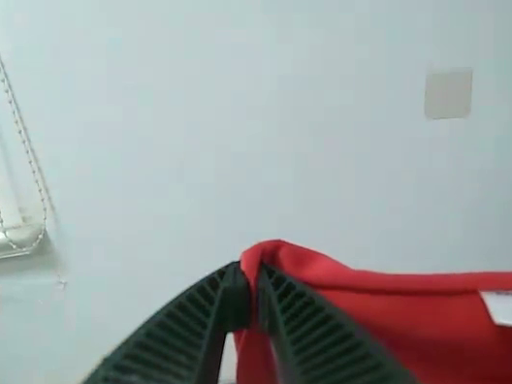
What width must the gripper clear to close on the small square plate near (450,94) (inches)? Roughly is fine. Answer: 2 inches
